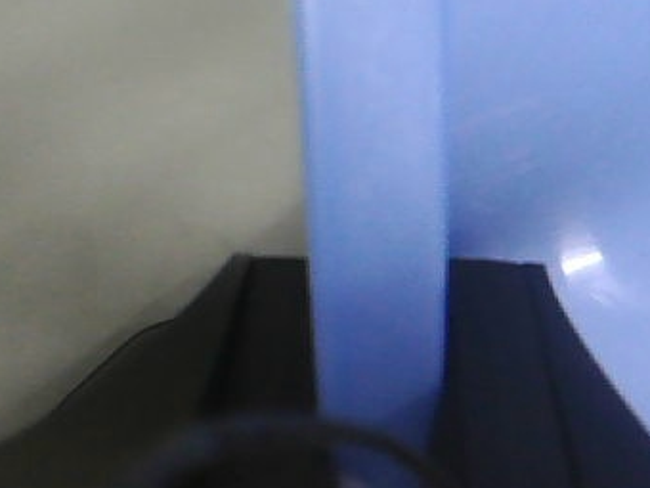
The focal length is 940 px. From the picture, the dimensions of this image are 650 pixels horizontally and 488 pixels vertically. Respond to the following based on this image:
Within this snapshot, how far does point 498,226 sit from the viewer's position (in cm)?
18.5

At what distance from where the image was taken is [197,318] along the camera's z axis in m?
0.098

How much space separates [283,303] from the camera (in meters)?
0.102

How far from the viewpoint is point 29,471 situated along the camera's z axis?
0.234 ft

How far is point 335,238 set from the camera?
3.43 inches

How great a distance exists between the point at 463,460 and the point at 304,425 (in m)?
0.016

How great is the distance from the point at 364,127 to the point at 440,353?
2.3 centimetres

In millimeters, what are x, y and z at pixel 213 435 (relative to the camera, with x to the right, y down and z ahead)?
(-9, 15, 81)

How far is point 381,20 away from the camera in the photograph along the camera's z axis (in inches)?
3.04

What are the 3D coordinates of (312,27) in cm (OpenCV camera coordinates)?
(-0.1, -1.8, 7.8)

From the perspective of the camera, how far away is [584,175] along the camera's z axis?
6.92 inches

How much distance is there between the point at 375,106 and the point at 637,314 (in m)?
0.126

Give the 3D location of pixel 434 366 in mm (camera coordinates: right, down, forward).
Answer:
(10, 11, 91)

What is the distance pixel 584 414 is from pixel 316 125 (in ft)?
0.112

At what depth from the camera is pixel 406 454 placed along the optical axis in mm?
92

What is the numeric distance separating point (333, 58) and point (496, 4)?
9.0cm

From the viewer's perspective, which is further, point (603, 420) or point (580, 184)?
point (580, 184)

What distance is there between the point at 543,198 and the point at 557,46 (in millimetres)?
33

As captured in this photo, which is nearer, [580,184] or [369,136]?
[369,136]

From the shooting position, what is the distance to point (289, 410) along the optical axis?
0.089 meters

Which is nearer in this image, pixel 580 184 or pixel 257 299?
pixel 257 299
